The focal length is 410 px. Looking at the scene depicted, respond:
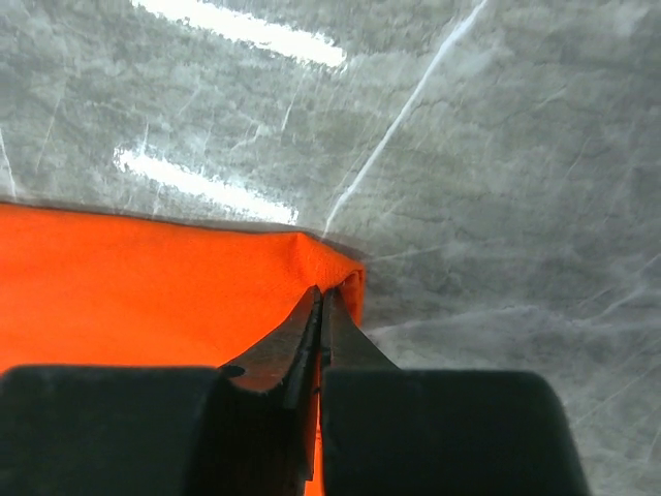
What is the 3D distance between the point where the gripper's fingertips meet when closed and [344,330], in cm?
4.8

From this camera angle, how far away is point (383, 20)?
12.0cm

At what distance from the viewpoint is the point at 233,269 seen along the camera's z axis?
0.516ft

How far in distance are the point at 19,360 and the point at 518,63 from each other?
0.25m

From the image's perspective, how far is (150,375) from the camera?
3.4 cm

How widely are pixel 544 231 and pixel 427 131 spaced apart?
51 millimetres

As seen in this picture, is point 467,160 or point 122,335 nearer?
point 467,160

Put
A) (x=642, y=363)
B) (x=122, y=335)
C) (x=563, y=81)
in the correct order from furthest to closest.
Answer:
(x=122, y=335) → (x=642, y=363) → (x=563, y=81)

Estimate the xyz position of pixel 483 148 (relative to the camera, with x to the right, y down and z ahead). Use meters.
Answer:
(0.046, -0.031, 0.127)

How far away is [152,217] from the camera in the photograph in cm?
16.2

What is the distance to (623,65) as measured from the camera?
11.2 cm

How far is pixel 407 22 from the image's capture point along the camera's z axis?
0.12 metres

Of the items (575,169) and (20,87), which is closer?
(575,169)

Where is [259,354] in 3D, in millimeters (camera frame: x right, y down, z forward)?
(-17, 23, 85)

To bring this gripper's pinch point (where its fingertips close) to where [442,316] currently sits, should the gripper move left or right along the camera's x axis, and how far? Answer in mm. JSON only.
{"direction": "right", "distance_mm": 44}

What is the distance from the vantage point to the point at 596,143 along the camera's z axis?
0.12 metres

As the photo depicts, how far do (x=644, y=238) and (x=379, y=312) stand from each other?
0.298 feet

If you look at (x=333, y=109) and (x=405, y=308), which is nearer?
(x=333, y=109)

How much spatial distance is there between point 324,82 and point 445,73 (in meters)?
0.04

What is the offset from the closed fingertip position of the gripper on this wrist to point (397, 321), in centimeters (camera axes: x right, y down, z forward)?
(2.8, 1.1, 0.8)

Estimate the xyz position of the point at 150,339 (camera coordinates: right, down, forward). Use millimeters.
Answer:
(-83, 41, 177)

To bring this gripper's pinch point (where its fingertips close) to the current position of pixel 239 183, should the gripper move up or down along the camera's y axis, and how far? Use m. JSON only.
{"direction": "up", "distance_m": 0.041}

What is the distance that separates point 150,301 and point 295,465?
0.13 m

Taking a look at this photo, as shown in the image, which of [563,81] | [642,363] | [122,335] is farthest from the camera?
[122,335]

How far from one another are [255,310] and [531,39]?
131 mm

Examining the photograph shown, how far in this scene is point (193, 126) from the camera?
5.69 inches

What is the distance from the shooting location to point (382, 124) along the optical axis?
0.13 meters
